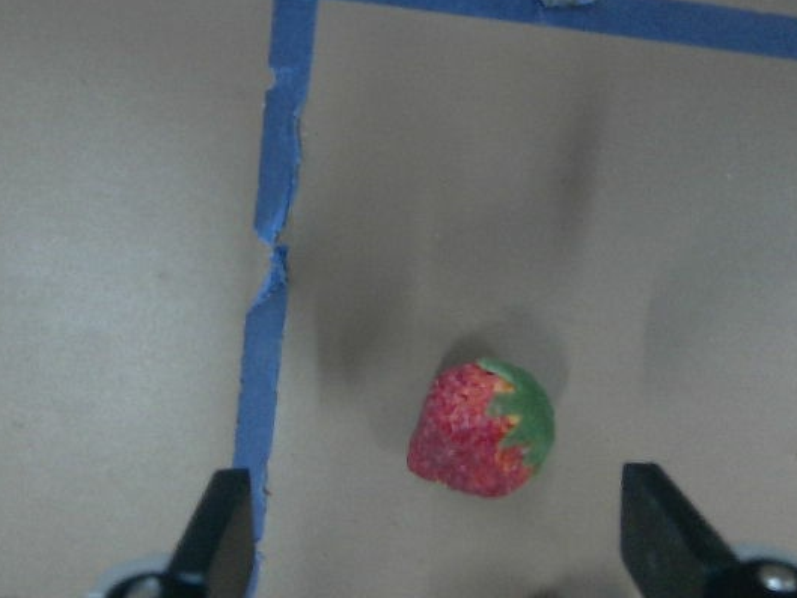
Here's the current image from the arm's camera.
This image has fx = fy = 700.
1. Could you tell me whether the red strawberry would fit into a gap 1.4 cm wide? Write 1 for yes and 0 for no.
0
